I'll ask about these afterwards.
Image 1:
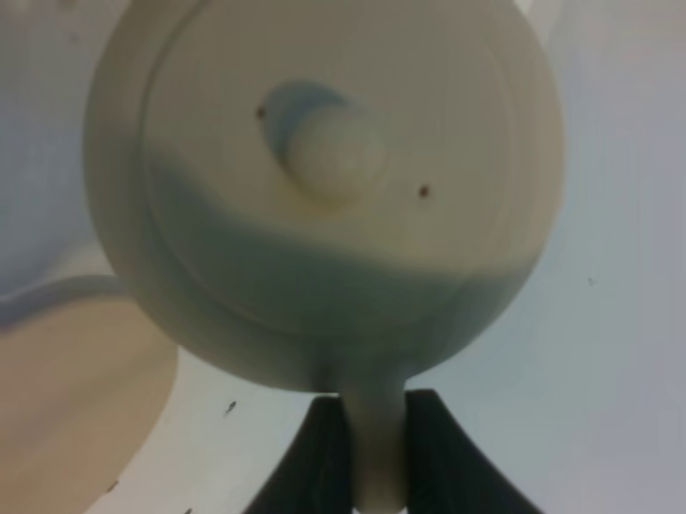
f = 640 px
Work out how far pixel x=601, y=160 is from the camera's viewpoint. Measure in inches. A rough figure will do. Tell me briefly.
Somewhere near 18 inches.
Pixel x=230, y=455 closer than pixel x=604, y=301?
yes
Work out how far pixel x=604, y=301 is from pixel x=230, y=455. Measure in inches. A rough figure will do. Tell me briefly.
Around 11 inches.
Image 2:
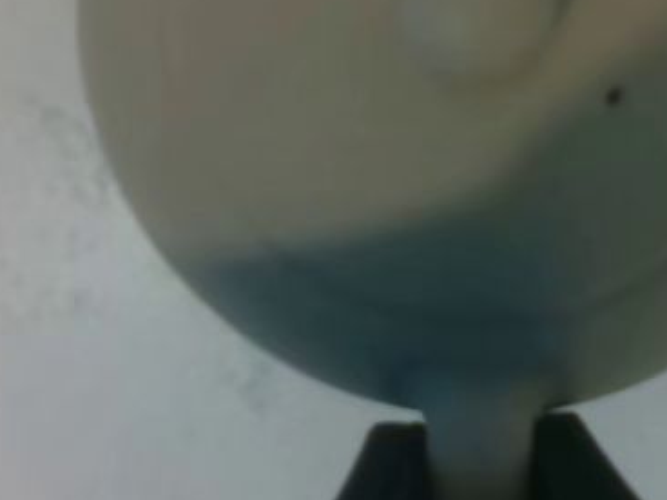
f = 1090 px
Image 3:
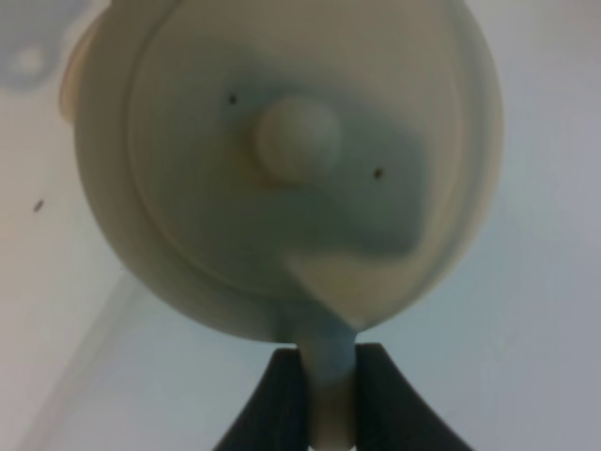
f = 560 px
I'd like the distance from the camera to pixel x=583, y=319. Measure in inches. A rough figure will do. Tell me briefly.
Depth: 18 inches.
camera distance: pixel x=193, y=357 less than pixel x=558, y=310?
no
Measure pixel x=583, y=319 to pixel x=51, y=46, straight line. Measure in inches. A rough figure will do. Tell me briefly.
Roughly 16 inches in a straight line.
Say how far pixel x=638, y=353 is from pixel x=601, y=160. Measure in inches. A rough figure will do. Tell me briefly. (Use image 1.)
Roughly 6 inches in a straight line.
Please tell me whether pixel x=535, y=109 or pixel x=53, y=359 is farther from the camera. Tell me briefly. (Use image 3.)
Pixel x=53, y=359 sits farther back.
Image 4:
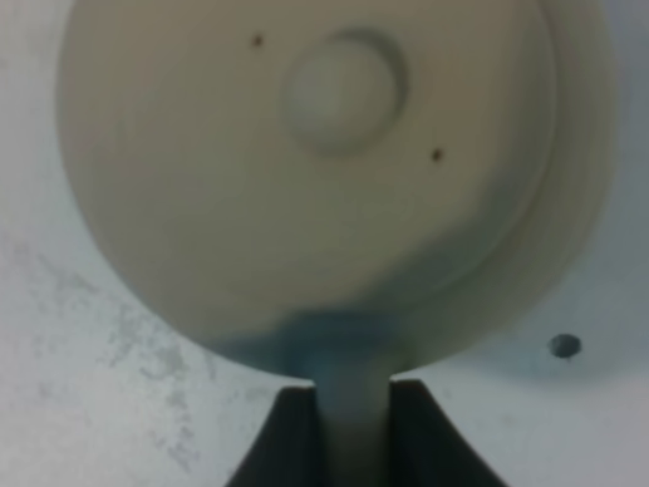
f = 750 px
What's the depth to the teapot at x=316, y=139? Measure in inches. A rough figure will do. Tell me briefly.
Maybe 7 inches.
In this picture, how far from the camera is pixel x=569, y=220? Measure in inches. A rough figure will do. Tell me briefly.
Its depth is about 7 inches.
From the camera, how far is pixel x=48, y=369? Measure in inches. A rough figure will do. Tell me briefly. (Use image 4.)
Approximately 8 inches.
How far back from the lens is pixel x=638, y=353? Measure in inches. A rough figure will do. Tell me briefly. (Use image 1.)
That's 18 inches.
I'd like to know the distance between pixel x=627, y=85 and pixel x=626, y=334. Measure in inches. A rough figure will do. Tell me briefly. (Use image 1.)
Looks like 7 inches.
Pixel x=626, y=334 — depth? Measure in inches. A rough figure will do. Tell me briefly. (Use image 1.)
18 inches or so.
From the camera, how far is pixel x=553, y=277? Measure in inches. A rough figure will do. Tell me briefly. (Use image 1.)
Roughly 19 inches from the viewpoint.
